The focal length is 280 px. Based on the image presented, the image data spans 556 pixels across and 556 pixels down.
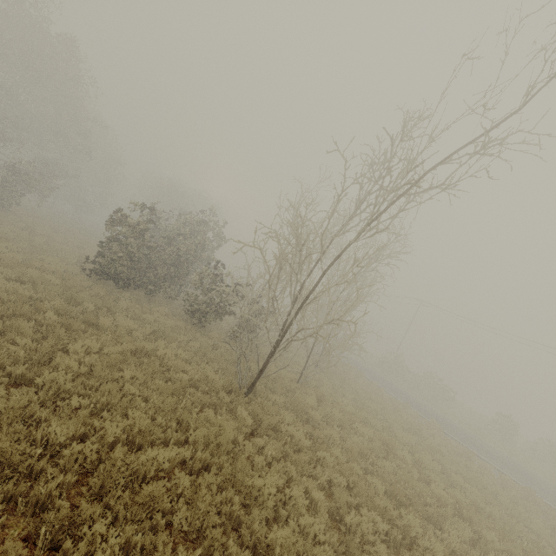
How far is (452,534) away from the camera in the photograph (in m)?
6.89

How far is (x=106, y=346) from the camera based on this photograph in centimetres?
817

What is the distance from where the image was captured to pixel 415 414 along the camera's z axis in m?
19.5

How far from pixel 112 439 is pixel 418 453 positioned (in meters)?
12.5

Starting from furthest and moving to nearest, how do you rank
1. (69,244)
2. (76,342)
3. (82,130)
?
1. (82,130)
2. (69,244)
3. (76,342)

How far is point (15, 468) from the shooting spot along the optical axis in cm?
397

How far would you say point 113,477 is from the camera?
4.27 metres

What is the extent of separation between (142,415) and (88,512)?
233cm

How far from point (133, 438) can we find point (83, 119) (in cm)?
3417

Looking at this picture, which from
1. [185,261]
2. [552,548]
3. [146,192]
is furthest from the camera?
[146,192]

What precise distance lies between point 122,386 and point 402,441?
1201 centimetres

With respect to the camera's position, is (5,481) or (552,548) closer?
(5,481)

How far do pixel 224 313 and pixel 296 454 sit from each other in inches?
356

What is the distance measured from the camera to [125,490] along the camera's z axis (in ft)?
15.1

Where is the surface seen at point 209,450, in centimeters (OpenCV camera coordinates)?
(-141, 358, 577)

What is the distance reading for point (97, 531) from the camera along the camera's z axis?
3482 mm

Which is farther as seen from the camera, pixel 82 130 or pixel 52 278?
pixel 82 130

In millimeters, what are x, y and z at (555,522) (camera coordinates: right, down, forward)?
(11209, 9876, 11227)

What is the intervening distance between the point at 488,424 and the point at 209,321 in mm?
33089

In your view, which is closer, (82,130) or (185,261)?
(185,261)
